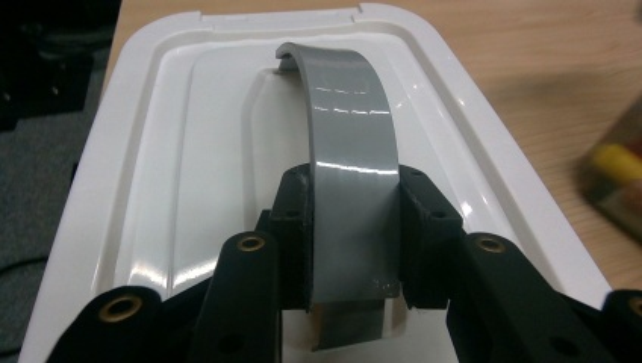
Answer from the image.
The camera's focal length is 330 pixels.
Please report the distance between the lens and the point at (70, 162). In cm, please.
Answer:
In camera coordinates, the point at (70, 162) has a depth of 103.1 centimeters.
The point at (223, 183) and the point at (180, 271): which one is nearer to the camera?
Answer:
Looking at the point at (223, 183) and the point at (180, 271), the camera sits closer to the point at (180, 271).
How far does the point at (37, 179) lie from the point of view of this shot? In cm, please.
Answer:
The point at (37, 179) appears at a camera distance of 99.7 centimeters.
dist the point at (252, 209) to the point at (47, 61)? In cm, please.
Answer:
As the crow flies, the point at (252, 209) to the point at (47, 61) is 151.5 centimeters.
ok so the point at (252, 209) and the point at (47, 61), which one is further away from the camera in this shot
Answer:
As for the point at (252, 209) and the point at (47, 61), the farther away is the point at (47, 61).
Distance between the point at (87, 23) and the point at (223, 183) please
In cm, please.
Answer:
Between the point at (87, 23) and the point at (223, 183), the distance is 141.9 centimeters.
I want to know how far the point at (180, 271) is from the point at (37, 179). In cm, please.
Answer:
The 3D distance between the point at (180, 271) and the point at (37, 179) comes to 115.2 centimeters.
